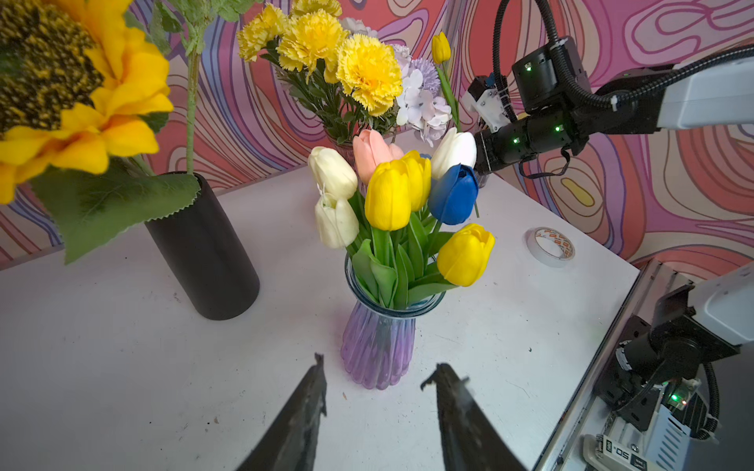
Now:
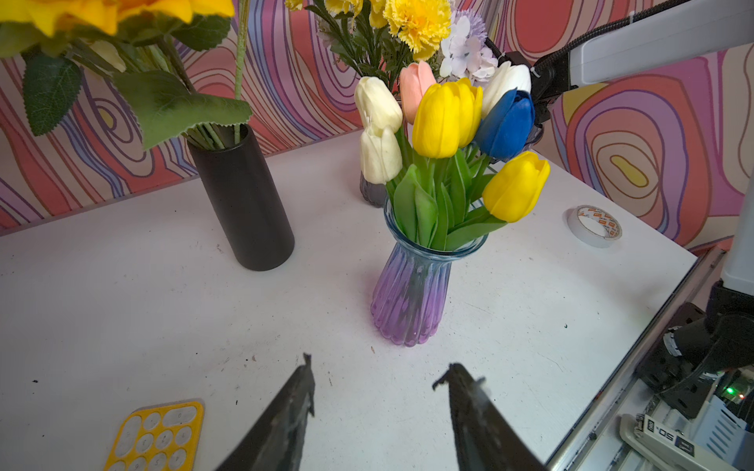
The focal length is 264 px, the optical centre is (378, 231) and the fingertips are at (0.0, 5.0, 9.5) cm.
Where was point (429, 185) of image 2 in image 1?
[385, 250]
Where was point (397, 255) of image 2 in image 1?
[362, 306]
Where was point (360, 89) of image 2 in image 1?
[313, 160]
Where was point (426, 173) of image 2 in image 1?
[383, 237]
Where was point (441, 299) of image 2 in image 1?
[409, 343]
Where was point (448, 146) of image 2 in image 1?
[399, 220]
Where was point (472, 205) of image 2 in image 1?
[431, 258]
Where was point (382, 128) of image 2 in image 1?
[336, 199]
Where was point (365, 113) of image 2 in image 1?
[318, 182]
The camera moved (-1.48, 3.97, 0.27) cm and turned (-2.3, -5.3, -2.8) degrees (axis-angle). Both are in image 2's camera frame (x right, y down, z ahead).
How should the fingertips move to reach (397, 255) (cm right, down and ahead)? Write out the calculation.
In image 1: (362, 306)
Lens distortion: small, but non-square pixels can throw off triangulation
Depth by eye ≈ 28.8 cm
Right of the camera = (x - centre x) * depth / focal length = (397 - 378) * 28.8 / 264 = 2.1 cm
Down from the camera = (y - centre y) * depth / focal length = (255 - 231) * 28.8 / 264 = 2.6 cm
Offset = (right, down, depth) - fingertips = (2.1, 2.6, 28.8) - (0.0, 5.0, 9.5) = (2.1, -2.4, 19.3) cm
Between the fingers? no
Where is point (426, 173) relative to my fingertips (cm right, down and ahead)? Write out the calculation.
In image 1: (383, 237)
Lens distortion: small
With the camera's turn undone = (383, 237) rotated by (2.3, 5.3, 2.8) degrees = (407, 227)
Shift in y = 227 - 173 = 54 px
Pixels from centre = 227 - 231 = -4 px
Depth = (focal length * move down - pixels from centre * move ahead) / shift = (264 * 3.97 - (-4) * 0.27) / 54 = (1048.08 - (-1.08)) / 54 = 1049.16 / 54 = 19.4 cm
Right of the camera ≈ 3.5 cm
Down from the camera ≈ -4.0 cm
Offset = (right, down, depth) - fingertips = (3.5, -4.0, 19.4) - (0.0, 5.0, 9.5) = (3.5, -9.0, 9.9) cm
Between the fingers? no
